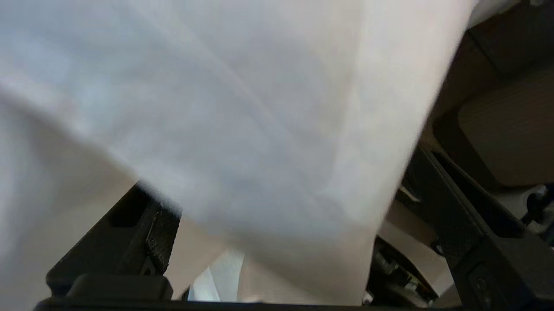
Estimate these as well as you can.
Seen from the camera, pixel (505, 169) lies at a depth of 65 cm.
The range from the camera to pixel (467, 167) is 74 cm.
In this image, pixel (514, 24) is behind pixel (427, 239) by roughly 15 cm.
Between pixel (507, 35) and pixel (460, 87), the one closer to the camera is pixel (507, 35).
